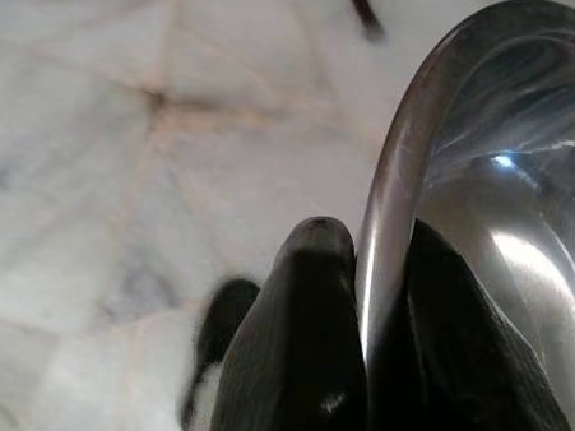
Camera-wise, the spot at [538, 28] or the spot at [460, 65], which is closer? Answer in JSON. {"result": "spot at [460, 65]"}
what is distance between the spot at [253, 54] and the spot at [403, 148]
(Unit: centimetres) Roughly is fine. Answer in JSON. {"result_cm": 64}
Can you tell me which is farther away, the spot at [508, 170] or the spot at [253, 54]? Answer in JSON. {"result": "spot at [253, 54]"}
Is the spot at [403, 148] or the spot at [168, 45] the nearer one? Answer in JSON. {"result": "spot at [403, 148]"}
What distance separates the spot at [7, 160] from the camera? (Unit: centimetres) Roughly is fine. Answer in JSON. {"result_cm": 64}
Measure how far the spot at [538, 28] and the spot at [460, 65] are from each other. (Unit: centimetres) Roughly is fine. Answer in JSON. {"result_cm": 3}
